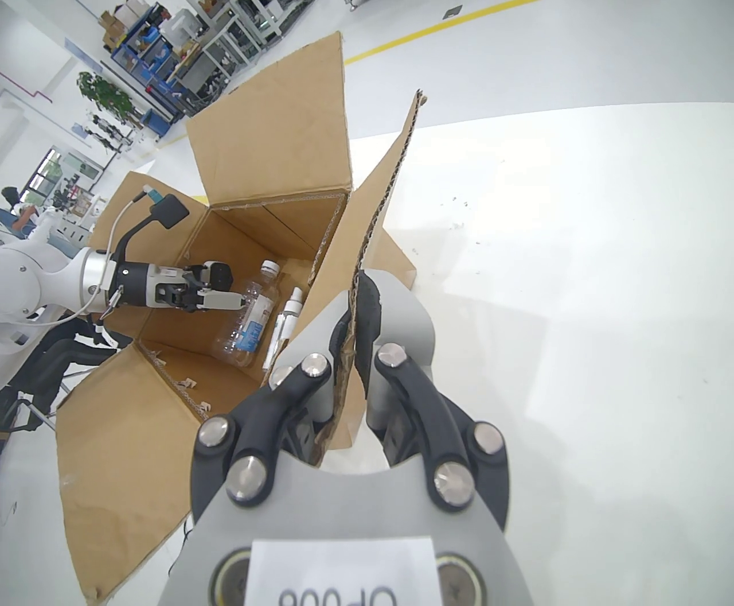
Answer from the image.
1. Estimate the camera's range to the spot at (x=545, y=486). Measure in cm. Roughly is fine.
19 cm.
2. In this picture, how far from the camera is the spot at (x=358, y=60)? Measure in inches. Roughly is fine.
Roughly 83 in.
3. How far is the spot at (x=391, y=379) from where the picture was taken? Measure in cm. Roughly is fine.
I'd estimate 8 cm.
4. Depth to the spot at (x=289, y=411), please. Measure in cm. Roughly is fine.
Depth: 7 cm.
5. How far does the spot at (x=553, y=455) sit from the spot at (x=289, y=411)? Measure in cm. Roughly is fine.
~23 cm
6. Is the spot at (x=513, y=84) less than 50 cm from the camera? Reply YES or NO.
NO
